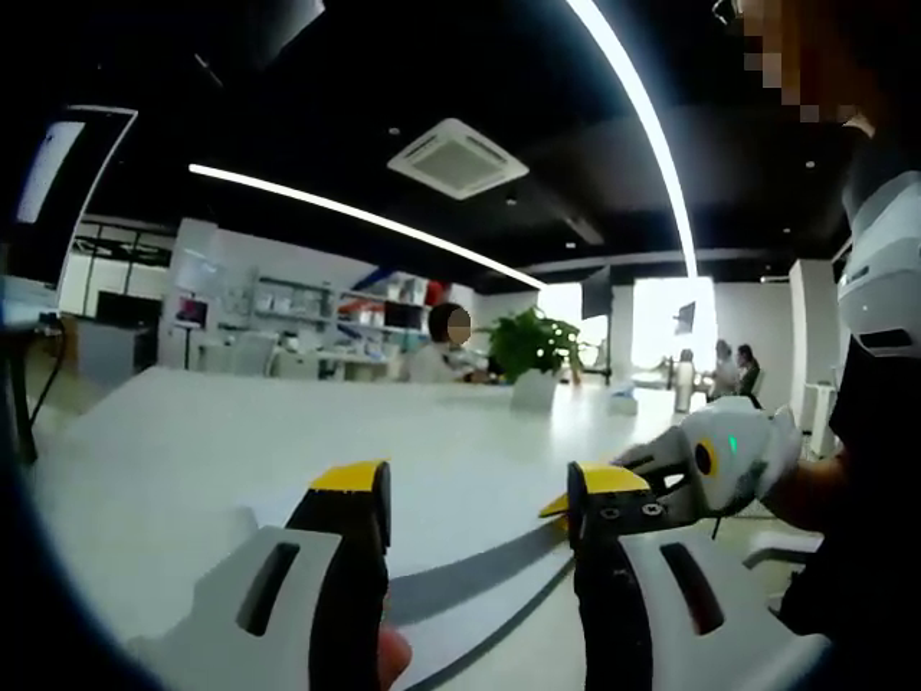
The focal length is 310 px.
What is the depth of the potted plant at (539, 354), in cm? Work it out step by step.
Physical span ≈ 26.4 cm
Endpoints: (520, 312), (555, 388)
Span in the image = sqrt((555 - 520)^2 + (388 - 312)^2) = 84 px
Distance from the camera = focal length * physical span / span in the image = 310 * 26.4 / 84 = 97.4 cm
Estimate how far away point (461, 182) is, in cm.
262.0
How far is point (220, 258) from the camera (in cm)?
354.5
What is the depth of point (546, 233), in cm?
437.0
